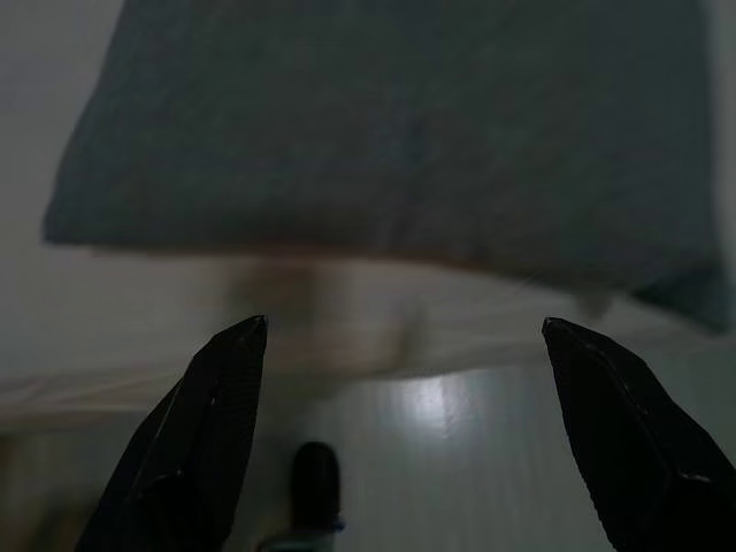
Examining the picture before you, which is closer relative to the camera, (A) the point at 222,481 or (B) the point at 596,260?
(A) the point at 222,481

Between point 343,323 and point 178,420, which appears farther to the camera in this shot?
point 343,323

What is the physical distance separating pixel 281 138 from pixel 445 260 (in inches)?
3.47

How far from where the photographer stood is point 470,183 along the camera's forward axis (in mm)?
201

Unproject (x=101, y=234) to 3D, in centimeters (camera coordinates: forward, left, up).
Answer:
(20.5, 11.6, 1.6)

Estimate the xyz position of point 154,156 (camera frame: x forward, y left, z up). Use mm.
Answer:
(192, 87, 47)

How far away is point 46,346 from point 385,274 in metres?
0.176

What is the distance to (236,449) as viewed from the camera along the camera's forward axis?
88mm

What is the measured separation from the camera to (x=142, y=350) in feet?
0.799

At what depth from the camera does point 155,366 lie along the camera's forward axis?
251 mm

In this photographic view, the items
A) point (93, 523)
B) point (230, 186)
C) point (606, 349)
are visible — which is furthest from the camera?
point (230, 186)

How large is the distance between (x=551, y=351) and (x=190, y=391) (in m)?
0.079

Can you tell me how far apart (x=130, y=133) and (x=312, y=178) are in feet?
0.271

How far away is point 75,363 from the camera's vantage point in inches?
9.67

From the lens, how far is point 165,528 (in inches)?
2.67

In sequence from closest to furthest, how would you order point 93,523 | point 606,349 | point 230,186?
point 93,523 → point 606,349 → point 230,186

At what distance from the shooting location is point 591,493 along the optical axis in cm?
8.8

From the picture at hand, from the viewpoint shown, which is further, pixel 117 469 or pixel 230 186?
pixel 230 186

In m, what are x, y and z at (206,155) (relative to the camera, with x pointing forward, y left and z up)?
(0.186, 0.064, 0.046)

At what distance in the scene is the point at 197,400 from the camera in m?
0.077

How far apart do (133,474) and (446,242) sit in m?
0.159

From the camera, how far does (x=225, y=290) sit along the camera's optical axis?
22.8 centimetres
